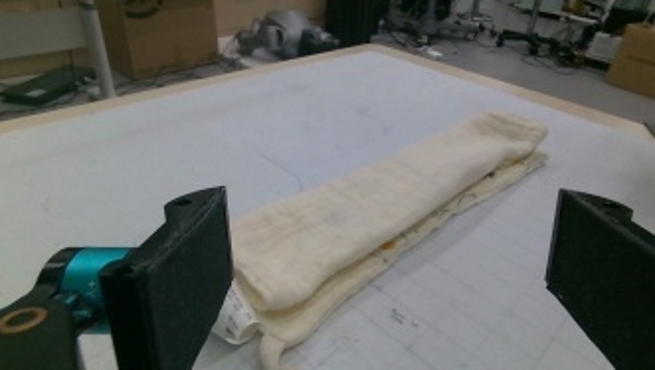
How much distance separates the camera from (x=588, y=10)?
11.450 feet

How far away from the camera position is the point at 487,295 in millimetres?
234

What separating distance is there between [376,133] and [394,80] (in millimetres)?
164

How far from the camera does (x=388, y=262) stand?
9.81 inches

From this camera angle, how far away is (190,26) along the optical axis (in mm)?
2386

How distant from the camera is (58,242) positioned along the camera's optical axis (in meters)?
0.258

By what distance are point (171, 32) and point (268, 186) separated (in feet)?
7.543

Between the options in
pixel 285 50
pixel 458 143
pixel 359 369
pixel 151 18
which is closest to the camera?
pixel 359 369

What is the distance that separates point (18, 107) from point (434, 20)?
286.6cm

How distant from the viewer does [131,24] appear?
2159 mm

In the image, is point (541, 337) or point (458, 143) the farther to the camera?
point (458, 143)

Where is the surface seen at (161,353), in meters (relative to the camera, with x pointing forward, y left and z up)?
(0.069, 0.026, -0.027)

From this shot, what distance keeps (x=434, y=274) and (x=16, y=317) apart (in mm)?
216

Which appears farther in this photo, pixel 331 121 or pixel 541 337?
pixel 331 121

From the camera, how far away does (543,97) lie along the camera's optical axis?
559 mm

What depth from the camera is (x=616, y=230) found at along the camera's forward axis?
0.077 meters

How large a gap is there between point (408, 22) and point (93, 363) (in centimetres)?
359.3

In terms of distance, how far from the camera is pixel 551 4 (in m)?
3.704

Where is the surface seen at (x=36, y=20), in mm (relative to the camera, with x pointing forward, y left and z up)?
(1641, 1073, 607)

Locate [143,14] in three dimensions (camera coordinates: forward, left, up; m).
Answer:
(2.179, 0.909, 0.844)

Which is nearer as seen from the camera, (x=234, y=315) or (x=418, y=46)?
(x=234, y=315)

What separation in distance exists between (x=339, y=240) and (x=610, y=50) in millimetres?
3466

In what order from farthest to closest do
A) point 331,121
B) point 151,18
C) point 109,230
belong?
point 151,18, point 331,121, point 109,230
